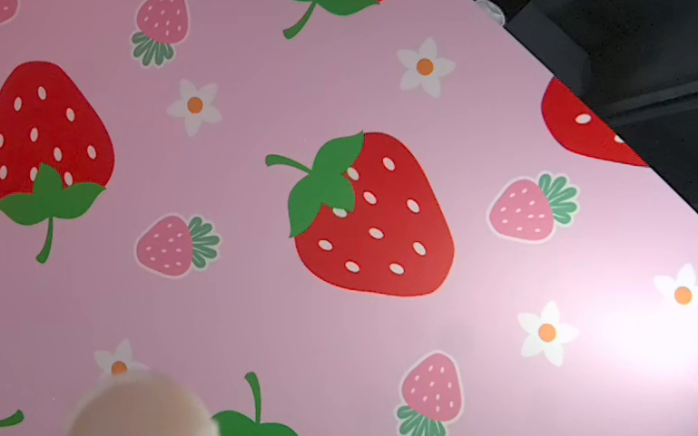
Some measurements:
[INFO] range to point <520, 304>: 749 mm.
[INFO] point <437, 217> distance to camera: 729 mm.
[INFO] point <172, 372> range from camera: 669 mm.
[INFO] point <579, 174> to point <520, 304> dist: 146 mm.
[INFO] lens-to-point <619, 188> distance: 771 mm.
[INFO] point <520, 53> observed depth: 747 mm.
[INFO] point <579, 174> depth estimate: 761 mm.
